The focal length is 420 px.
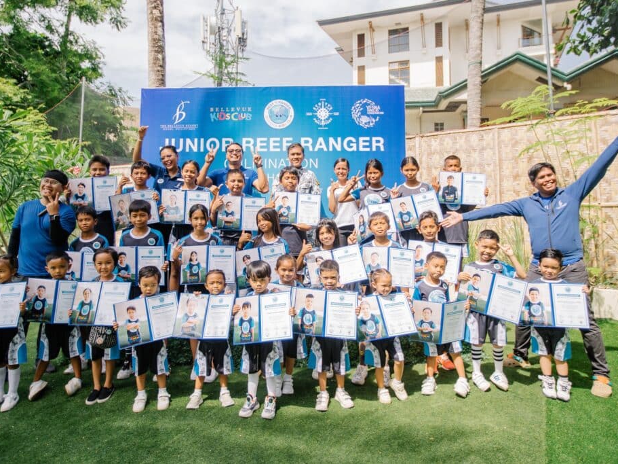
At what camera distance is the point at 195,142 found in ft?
20.8

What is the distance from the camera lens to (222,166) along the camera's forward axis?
20.7 feet

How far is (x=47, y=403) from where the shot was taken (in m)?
3.46

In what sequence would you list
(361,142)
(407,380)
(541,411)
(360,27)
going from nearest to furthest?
(541,411), (407,380), (361,142), (360,27)

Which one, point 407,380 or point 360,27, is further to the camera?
point 360,27

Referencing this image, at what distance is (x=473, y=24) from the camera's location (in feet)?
31.7

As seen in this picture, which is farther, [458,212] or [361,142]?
[361,142]

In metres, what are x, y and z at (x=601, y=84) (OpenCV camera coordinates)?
(9.56, -4.81, 14.08)

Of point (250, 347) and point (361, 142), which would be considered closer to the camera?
point (250, 347)

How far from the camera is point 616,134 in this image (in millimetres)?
6142

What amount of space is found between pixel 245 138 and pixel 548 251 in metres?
4.37

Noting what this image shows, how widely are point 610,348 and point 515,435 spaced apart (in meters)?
2.27

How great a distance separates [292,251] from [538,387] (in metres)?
2.44

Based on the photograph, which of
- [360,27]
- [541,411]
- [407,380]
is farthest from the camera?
[360,27]

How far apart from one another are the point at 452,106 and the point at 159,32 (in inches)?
469

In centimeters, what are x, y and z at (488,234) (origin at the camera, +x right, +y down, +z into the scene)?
(152, 2, 362)

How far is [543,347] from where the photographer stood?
3.43m

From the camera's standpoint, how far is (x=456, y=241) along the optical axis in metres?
4.31

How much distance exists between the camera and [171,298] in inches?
132

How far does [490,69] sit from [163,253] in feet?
45.4

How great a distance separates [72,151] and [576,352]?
7.71 meters

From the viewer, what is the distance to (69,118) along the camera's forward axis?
1448cm

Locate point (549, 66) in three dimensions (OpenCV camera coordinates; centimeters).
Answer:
(436, -301, 781)
